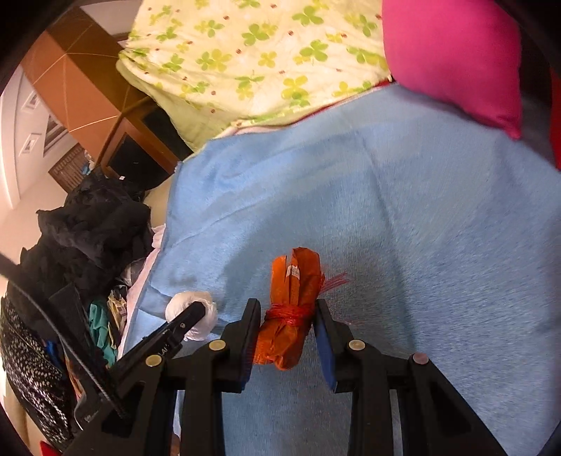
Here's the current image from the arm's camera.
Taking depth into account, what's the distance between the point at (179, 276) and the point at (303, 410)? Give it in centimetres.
Around 30.7 centimetres.
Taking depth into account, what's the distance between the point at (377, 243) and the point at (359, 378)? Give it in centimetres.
Around 13.3 centimetres.
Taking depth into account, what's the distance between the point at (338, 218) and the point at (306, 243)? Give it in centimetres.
Around 4.2 centimetres.
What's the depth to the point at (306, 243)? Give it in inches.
Its depth is about 8.8 inches.
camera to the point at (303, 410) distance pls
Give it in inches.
That's 5.0 inches.
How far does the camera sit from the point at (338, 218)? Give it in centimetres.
Somewhere near 21.7 centimetres.
